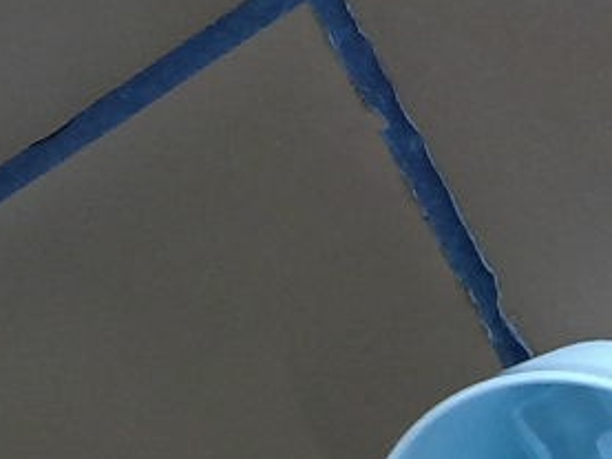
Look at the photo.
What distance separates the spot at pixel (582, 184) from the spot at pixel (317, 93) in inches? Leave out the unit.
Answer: 3.0
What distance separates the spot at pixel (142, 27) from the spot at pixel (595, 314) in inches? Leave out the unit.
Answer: 5.9
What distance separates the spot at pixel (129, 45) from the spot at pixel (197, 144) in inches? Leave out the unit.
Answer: 1.4
